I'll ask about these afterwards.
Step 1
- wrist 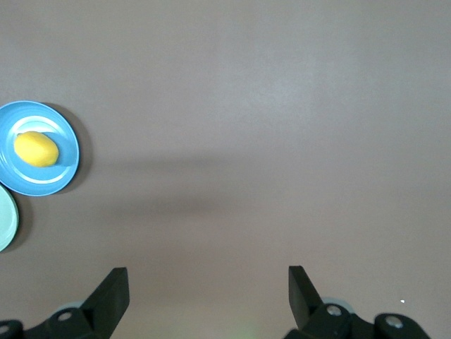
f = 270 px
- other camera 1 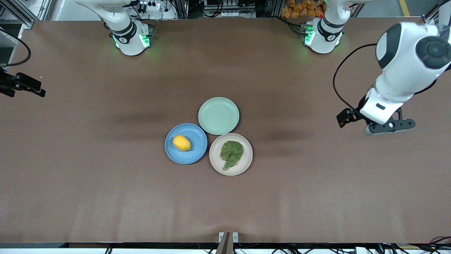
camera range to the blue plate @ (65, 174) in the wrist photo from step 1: 58.6cm
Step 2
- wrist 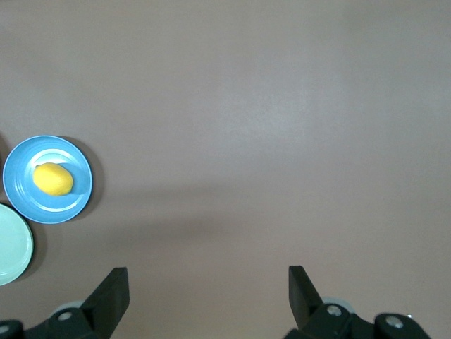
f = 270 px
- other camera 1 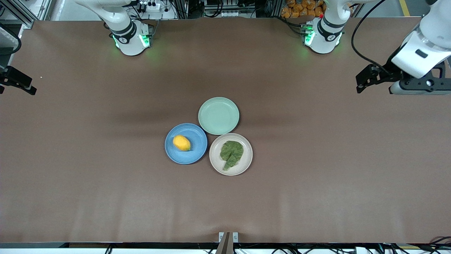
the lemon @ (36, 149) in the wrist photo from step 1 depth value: 52.8cm
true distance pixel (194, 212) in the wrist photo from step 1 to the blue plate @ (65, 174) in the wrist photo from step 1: 29.1cm
